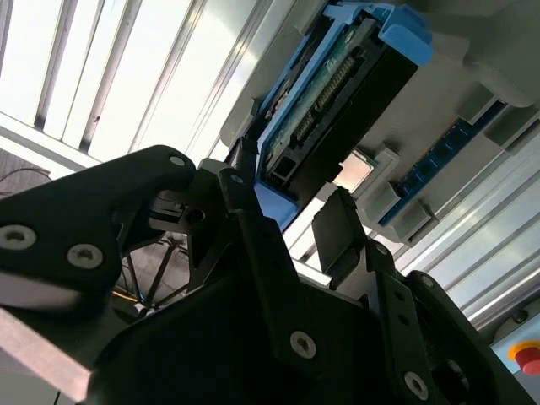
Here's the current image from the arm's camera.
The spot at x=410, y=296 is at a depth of 0.096 meters.
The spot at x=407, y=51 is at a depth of 0.101 meters.
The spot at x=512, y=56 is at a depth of 0.116 meters.
